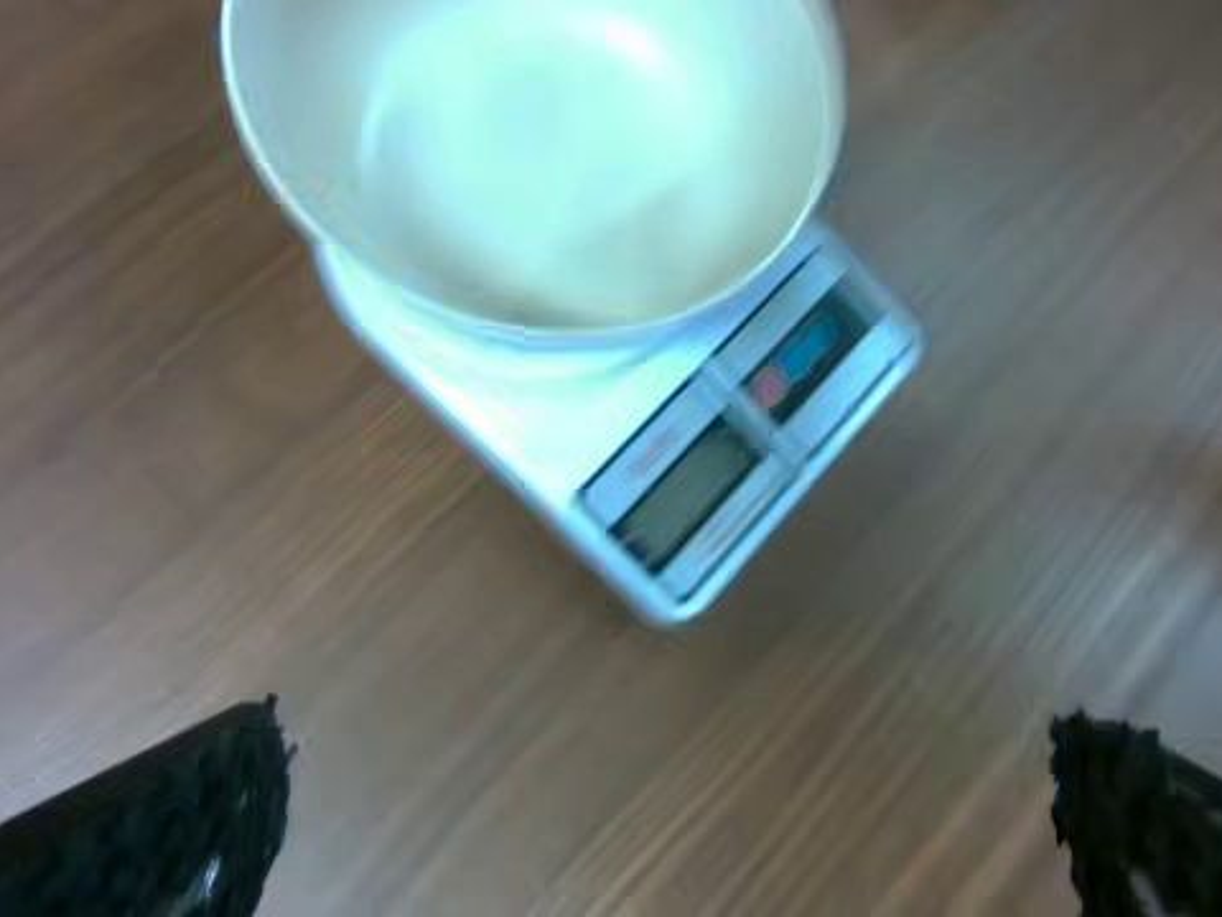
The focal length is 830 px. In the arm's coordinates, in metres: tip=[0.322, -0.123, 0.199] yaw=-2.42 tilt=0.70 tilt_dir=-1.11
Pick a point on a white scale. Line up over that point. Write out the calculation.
White scale: at (739, 447)
Spot straight below the gripper: (555, 678)
Error right in the picture ≈ 0.061 m
Error up in the picture ≈ 0.083 m
Picture right, in the arm's axes = (cos(yaw), sin(yaw)) = (cos(-2.42), sin(-2.42)) = (-0.751, -0.661)
Picture up, in the arm's axes = (-sin(yaw), cos(yaw)) = (0.661, -0.751)
Move = error right × picture right + error up × picture up = 0.061 × (-0.751, -0.661) + 0.083 × (0.661, -0.751) = (0.009, -0.103) m
Goal = tip + move = (0.322, -0.123) + (0.009, -0.103) = (0.331, -0.226) m
Distance to move = √(0.009² + (-0.103)²) = 0.103 m
Already lined up (within 0.02 m)? 0.103 ≥ 0.02, so no
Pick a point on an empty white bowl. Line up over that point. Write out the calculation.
Empty white bowl: at (535, 154)
Spot straight below the gripper: (555, 678)
Error right in the picture ≈ -0.019 m
Error up in the picture ≈ 0.177 m
Picture right, in the arm's axes = (cos(yaw), sin(yaw)) = (cos(-2.42), sin(-2.42)) = (-0.751, -0.661)
Picture up, in the arm's axes = (-sin(yaw), cos(yaw)) = (0.661, -0.751)
Move = error right × picture right + error up × picture up = -0.019 × (-0.751, -0.661) + 0.177 × (0.661, -0.751) = (0.131, -0.120) m
Goal = tip + move = (0.322, -0.123) + (0.131, -0.120) = (0.453, -0.243) m
Distance to move = √(0.131² + (-0.120)²) = 0.178 m
Already lined up (within 0.02 m)? 0.178 ≥ 0.02, so no
